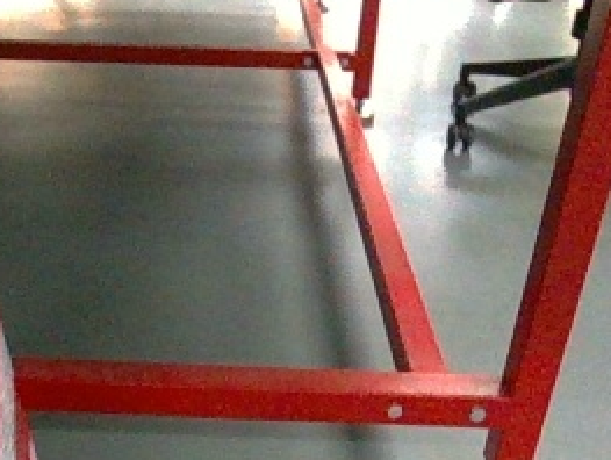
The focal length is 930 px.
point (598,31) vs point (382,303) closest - point (598,31)
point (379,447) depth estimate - 1.055 meters
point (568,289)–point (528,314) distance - 0.043 meters
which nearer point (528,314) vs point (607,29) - point (607,29)
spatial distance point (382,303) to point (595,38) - 0.463 meters
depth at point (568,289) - 0.856 meters
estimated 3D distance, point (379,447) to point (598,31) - 0.518 meters
